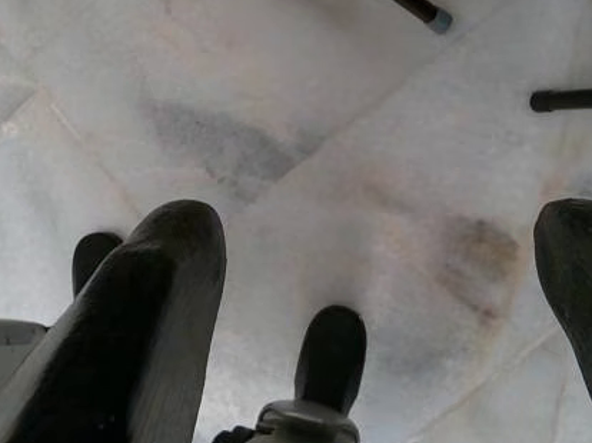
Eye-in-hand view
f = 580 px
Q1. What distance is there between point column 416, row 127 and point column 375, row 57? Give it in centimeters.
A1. 9.6 cm

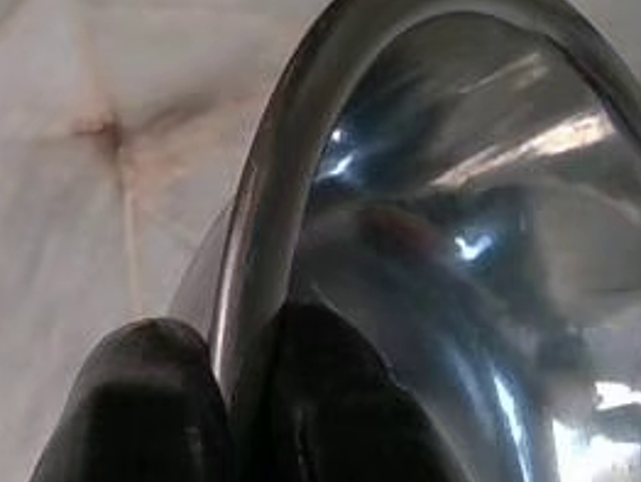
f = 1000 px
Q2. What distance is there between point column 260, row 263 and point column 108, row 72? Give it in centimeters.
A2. 68.5 cm

